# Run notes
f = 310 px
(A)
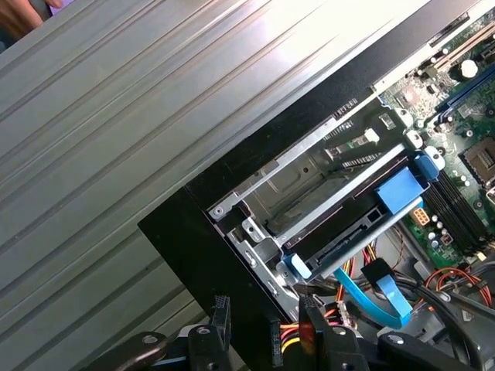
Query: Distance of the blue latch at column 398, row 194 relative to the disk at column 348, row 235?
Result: About 0.042 m
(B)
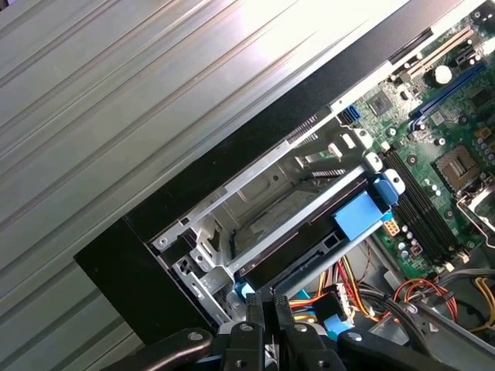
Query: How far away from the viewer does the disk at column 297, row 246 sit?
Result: About 0.191 m
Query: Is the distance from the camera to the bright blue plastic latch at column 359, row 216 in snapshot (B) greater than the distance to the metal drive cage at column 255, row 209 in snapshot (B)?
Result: No
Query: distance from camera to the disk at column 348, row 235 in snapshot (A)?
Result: About 0.200 m
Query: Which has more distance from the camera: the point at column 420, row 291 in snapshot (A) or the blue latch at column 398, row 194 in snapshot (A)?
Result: The point at column 420, row 291 in snapshot (A)
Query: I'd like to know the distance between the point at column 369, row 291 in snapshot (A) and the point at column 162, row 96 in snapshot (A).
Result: About 0.319 m
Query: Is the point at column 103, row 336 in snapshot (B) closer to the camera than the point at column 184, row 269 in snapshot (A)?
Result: No
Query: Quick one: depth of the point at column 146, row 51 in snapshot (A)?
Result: About 0.350 m
